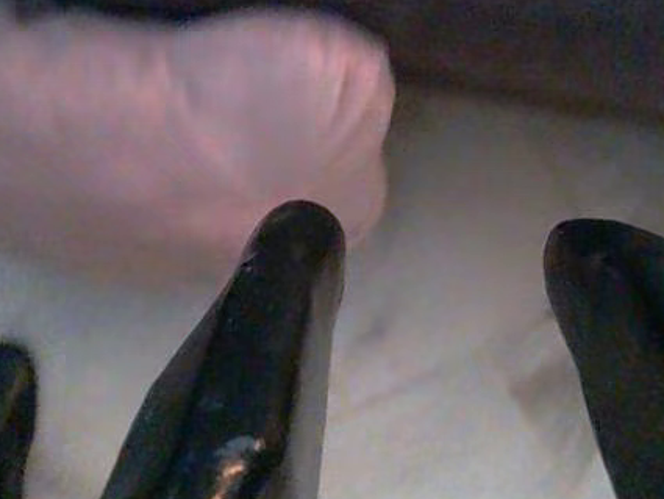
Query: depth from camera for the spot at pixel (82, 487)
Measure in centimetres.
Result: The camera is separated from the spot at pixel (82, 487) by 64 cm.
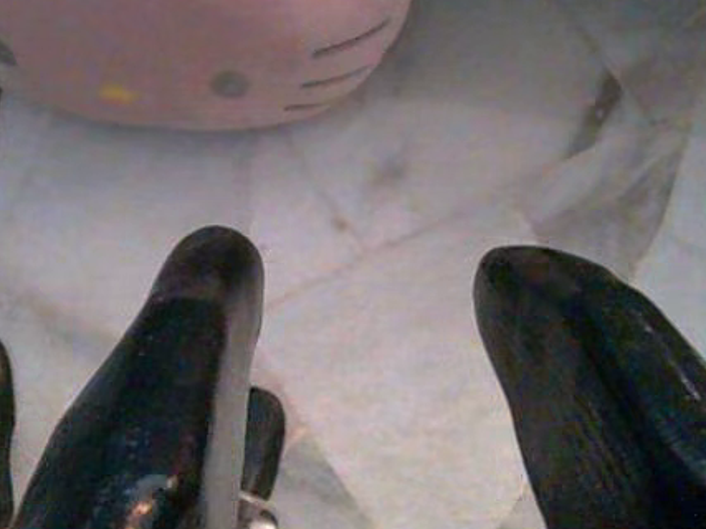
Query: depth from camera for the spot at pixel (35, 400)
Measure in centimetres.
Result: The camera is separated from the spot at pixel (35, 400) by 61 cm.
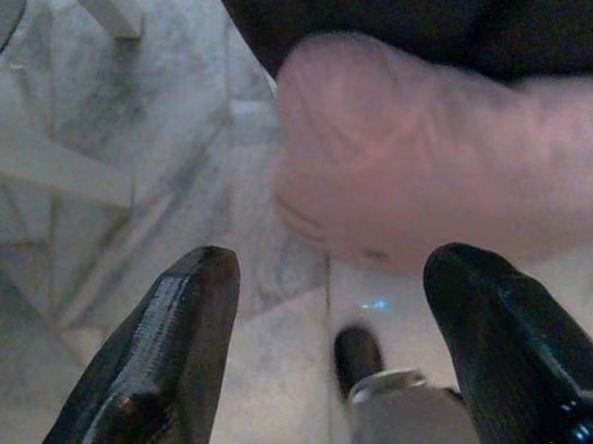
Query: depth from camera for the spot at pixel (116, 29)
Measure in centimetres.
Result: The camera is separated from the spot at pixel (116, 29) by 70 cm.
